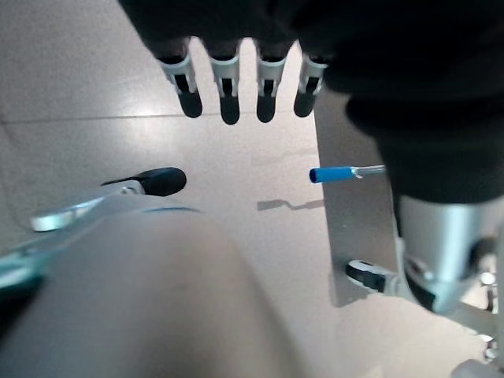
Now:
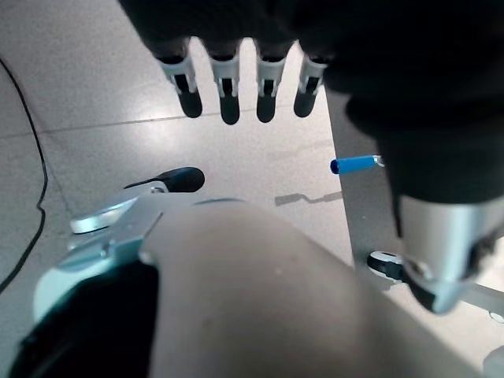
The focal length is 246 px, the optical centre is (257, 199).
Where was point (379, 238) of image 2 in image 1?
[357, 247]
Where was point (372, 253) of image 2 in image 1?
[351, 262]
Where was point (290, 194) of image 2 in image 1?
[273, 199]
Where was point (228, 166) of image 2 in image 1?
[212, 168]
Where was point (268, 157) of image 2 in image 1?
[253, 162]
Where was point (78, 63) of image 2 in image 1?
[60, 53]
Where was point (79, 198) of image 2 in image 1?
[53, 193]
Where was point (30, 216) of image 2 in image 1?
out of view
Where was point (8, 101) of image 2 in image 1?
out of view
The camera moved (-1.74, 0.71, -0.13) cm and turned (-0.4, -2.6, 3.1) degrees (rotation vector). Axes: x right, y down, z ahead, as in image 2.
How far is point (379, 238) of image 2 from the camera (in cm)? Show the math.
In image 1: (357, 247)
Lens distortion: small
Without the rotation = (357, 247) rotated by (0.4, 2.6, -3.1) degrees = (373, 240)
Shift in x = 373 - 379 = -6 px, too small to triangulate
Depth ~ 79.5 cm
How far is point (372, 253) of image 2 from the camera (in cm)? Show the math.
In image 1: (351, 262)
Lens distortion: small
Without the rotation = (351, 262) rotated by (0.4, 2.6, -3.1) degrees = (367, 256)
Shift in x = 367 - 372 = -5 px, too small to triangulate
Depth ~ 78.1 cm
